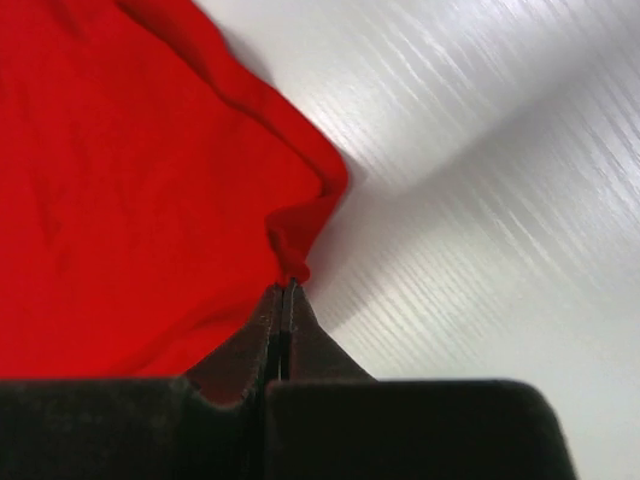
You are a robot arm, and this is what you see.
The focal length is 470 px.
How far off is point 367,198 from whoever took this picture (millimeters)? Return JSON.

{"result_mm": 189}

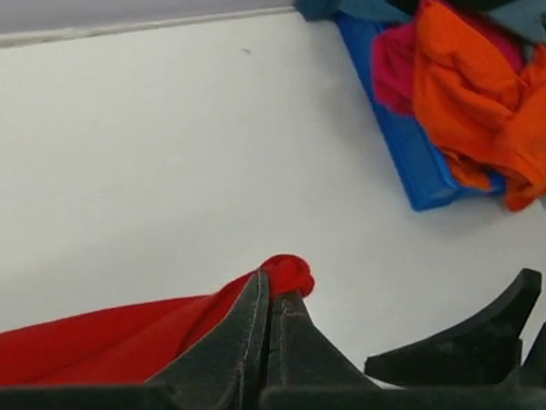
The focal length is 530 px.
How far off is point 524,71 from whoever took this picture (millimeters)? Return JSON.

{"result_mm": 584}

